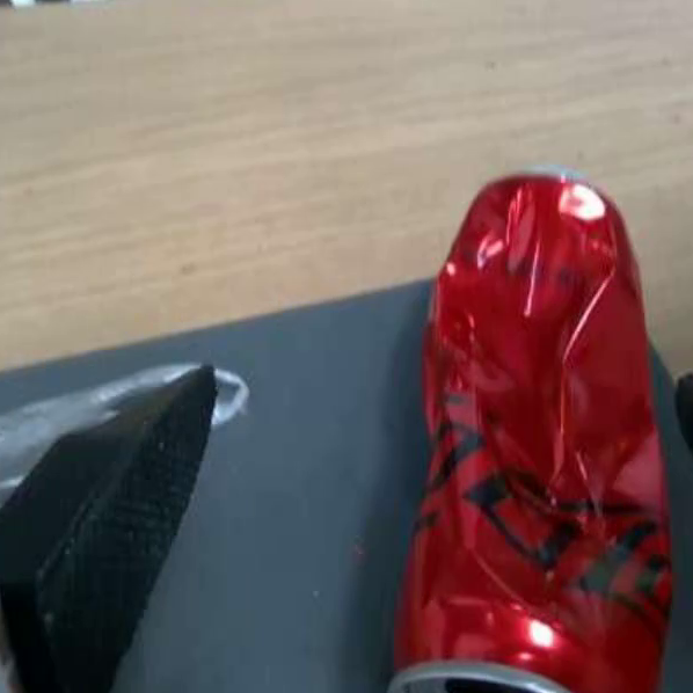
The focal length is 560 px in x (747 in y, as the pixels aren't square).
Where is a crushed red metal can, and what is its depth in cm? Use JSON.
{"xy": [540, 451], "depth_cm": 14.8}
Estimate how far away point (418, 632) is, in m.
0.12
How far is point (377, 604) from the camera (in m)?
0.17
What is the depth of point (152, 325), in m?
0.22
